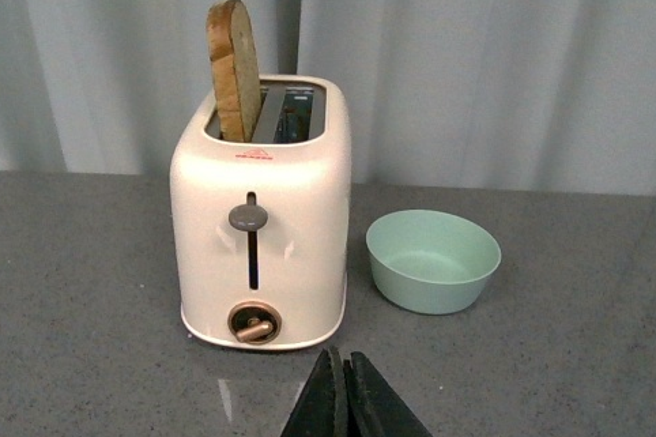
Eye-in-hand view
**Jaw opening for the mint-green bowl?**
11.3 centimetres

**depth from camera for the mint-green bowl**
53.1 centimetres

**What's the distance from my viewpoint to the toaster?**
35.2 centimetres

